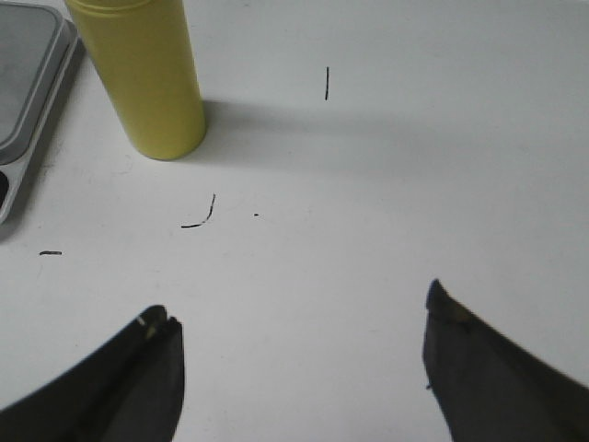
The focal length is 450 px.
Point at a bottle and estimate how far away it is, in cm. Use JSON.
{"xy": [135, 40], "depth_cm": 25.5}
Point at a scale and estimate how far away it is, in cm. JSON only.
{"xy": [40, 41], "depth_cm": 36.0}
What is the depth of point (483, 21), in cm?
45.3
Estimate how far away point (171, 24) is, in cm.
26.0
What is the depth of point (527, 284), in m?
0.333
